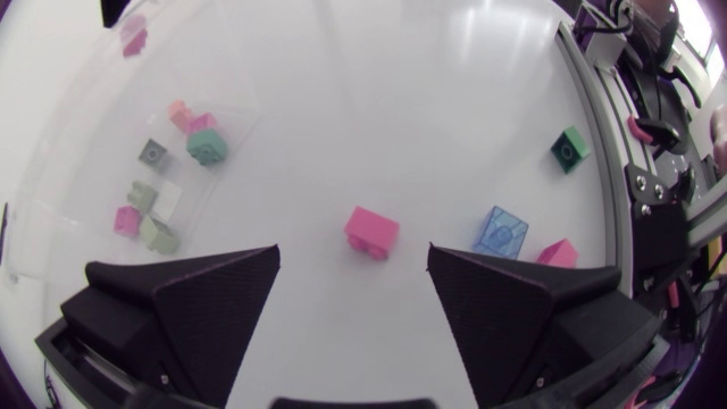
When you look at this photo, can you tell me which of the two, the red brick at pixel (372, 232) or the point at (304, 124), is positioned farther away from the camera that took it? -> The point at (304, 124)
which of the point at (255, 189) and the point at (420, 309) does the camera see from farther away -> The point at (255, 189)
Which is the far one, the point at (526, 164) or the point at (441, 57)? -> The point at (441, 57)
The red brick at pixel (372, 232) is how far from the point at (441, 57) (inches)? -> ~9.1 in
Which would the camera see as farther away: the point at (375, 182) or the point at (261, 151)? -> The point at (261, 151)
